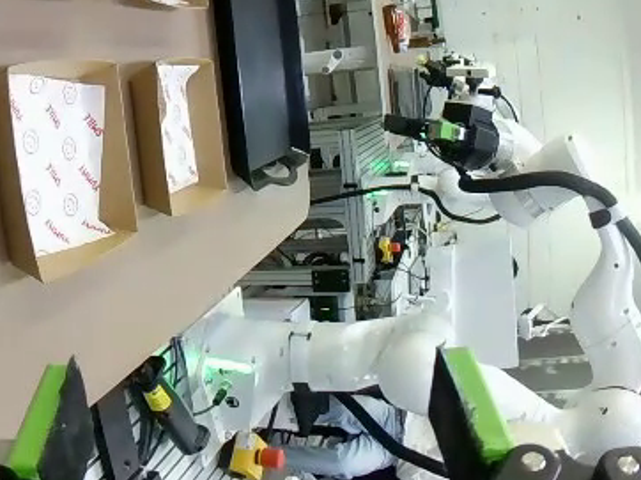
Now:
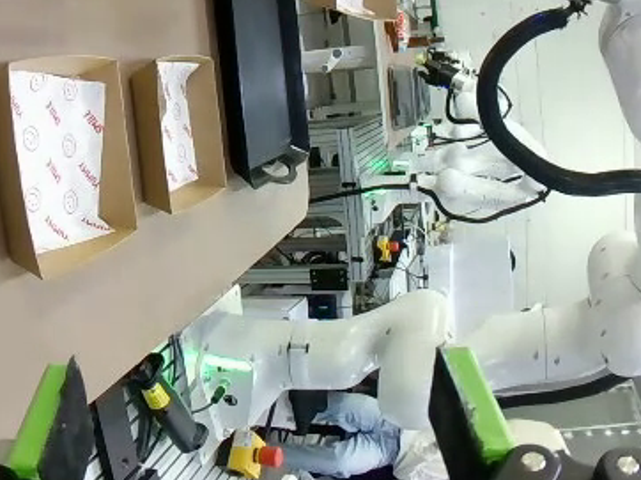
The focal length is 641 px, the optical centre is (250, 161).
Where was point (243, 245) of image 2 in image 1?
[244, 246]
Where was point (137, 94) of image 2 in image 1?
[137, 97]
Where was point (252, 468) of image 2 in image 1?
[254, 470]
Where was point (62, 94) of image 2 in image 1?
[62, 97]
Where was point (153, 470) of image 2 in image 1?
[155, 472]
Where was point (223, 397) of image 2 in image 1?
[225, 399]
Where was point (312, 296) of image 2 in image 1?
[314, 298]
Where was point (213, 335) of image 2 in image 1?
[214, 337]
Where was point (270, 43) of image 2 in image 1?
[270, 45]
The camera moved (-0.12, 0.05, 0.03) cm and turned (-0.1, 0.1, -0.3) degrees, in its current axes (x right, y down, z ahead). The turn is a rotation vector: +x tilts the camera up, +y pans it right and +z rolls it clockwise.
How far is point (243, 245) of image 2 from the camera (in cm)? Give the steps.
In image 1: (244, 246)
Lens distortion: small
Corrected for the turn = (244, 246) rotated by (0.1, -0.1, 0.3) degrees = (242, 245)
Parallax in x = 242 - 243 = -1 px, too small to triangulate
Depth by eye ≈ 80.5 cm
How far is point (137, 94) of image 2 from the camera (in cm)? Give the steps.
In image 1: (137, 97)
Lens distortion: small
Corrected for the turn = (137, 97) rotated by (0.1, -0.1, 0.3) degrees = (136, 95)
Parallax in x = 136 - 137 = -1 px, too small to triangulate
Depth by eye ≈ 57.9 cm
